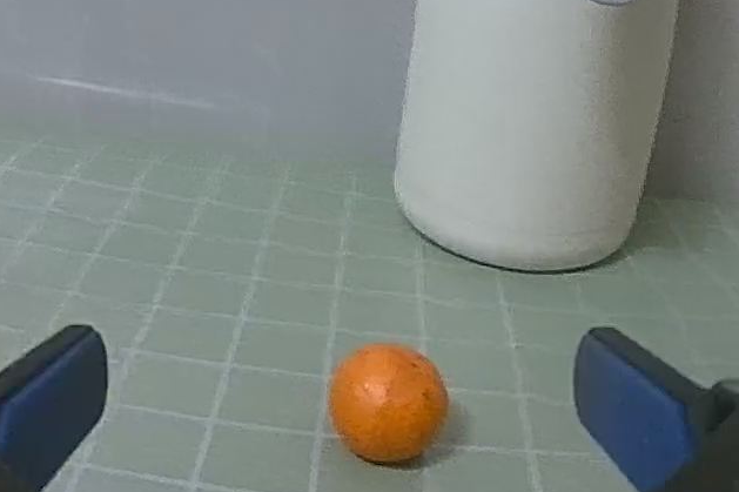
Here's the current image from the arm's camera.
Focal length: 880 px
**Not the length, the width: how wide is the small orange at pixel column 387, row 402? I need it in meters. Round it.**
roughly 0.04 m

